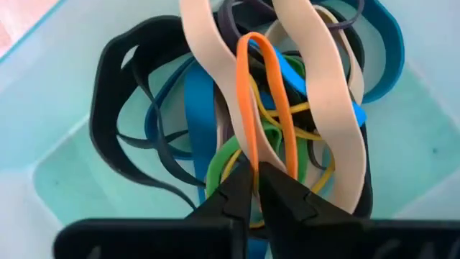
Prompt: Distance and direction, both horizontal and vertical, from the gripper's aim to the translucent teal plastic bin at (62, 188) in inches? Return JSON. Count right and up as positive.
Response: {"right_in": -4.9, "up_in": -1.4}

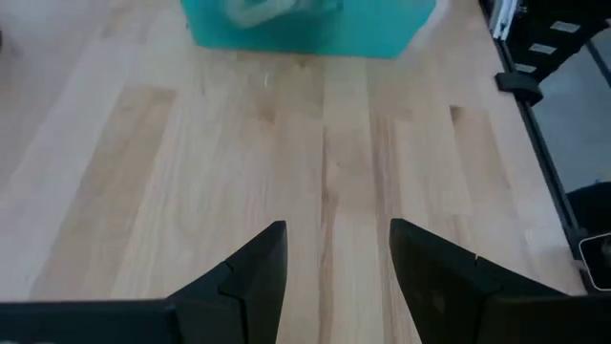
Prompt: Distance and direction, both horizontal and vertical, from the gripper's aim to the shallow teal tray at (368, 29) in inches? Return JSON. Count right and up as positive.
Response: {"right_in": 2.0, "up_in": 3.5}

